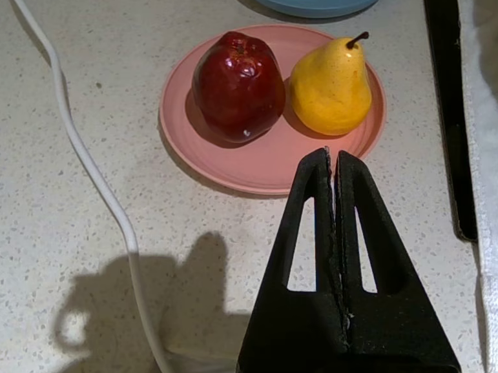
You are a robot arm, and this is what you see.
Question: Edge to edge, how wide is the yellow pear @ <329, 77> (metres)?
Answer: 0.064 metres

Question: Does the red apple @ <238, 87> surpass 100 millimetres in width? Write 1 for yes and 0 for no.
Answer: 0

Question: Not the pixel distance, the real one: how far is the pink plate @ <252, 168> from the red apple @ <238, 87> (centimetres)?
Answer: 7.5 centimetres

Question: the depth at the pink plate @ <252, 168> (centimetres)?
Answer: 36.0 centimetres

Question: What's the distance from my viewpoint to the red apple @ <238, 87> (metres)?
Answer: 0.312 metres

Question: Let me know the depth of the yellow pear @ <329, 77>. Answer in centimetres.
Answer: 32.9 centimetres

